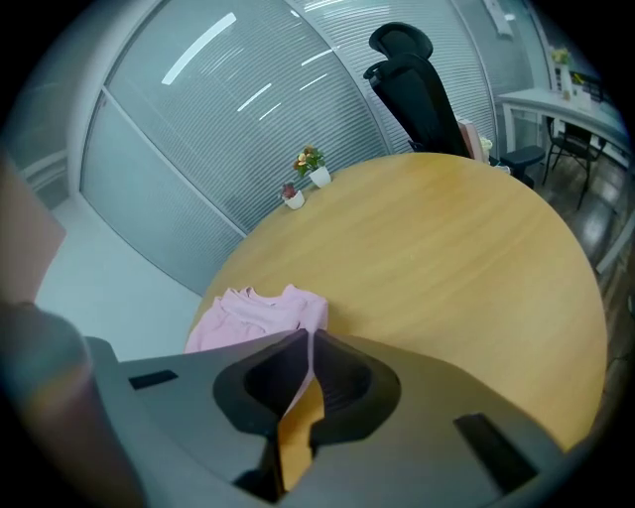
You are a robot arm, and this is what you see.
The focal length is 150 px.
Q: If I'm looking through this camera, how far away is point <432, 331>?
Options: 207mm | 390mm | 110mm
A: 110mm
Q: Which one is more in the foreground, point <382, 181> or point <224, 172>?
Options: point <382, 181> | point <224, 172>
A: point <382, 181>
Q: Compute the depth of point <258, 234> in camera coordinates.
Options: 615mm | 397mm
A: 615mm
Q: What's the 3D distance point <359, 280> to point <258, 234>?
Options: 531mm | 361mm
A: 531mm
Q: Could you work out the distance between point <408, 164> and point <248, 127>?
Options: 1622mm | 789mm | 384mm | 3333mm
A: 789mm
